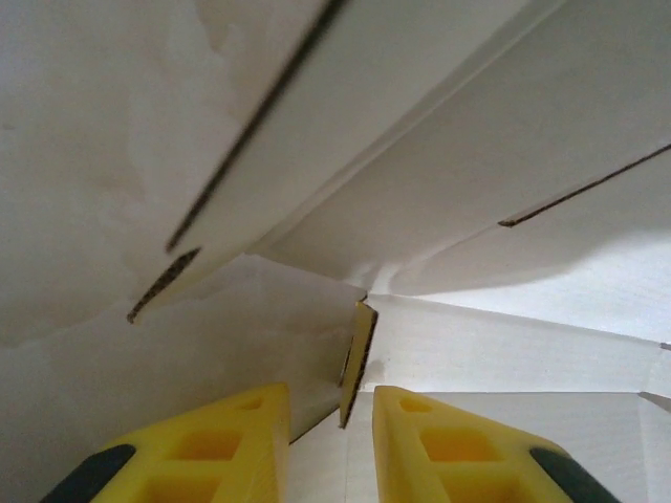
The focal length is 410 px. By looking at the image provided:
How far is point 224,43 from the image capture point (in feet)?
0.34

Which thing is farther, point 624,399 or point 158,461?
point 624,399

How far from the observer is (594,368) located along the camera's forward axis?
0.20m

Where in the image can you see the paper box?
(472, 209)

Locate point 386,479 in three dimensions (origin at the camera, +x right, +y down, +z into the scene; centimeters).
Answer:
(1.1, 4.2, 7.7)

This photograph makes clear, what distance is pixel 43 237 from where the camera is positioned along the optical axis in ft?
0.25

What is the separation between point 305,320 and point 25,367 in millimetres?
60

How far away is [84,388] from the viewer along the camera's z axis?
0.08 meters

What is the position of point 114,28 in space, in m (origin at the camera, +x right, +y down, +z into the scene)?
(-0.046, -0.049, 0.088)

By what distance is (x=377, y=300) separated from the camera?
0.418 ft

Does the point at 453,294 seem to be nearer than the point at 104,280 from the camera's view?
No

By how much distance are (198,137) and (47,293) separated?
0.151ft

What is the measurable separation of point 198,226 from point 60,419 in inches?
1.80

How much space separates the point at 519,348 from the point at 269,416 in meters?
0.13

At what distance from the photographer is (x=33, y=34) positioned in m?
0.08

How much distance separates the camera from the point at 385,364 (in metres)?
0.12

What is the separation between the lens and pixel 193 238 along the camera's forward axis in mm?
93
